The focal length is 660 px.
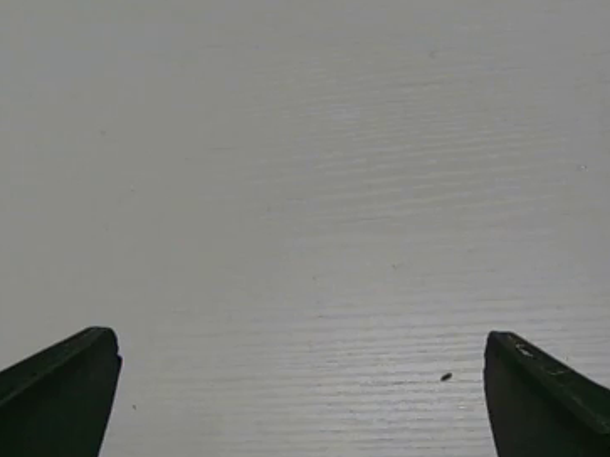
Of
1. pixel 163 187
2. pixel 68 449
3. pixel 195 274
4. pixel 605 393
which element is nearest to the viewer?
pixel 605 393

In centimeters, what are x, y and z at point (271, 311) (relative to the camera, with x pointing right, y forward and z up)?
(-1.2, 23.6, -3.0)

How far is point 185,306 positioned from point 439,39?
160mm

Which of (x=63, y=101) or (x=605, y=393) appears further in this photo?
(x=63, y=101)

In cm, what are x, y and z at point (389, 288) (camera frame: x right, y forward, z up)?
(3.0, 23.6, -2.2)

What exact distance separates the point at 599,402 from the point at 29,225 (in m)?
0.23

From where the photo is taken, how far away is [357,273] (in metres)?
0.24

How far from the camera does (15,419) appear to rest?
102 mm

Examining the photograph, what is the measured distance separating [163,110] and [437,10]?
0.427 feet

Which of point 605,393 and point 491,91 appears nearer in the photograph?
point 605,393

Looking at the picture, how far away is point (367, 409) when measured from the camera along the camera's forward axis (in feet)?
0.71

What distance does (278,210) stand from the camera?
0.26 m

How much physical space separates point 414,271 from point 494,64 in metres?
0.10

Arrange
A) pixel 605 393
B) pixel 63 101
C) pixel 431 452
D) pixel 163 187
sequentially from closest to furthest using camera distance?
pixel 605 393, pixel 431 452, pixel 163 187, pixel 63 101

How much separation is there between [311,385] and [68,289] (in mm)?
99

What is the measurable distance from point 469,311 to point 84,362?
5.56 inches

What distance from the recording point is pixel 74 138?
0.931 feet

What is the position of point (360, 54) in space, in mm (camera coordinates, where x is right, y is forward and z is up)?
(24, 293, 76)

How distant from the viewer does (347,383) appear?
22.0 cm

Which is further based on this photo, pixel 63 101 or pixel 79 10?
pixel 79 10

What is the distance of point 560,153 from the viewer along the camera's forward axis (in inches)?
10.17

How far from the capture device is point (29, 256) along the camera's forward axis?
0.841 ft

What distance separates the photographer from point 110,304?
24.3 centimetres
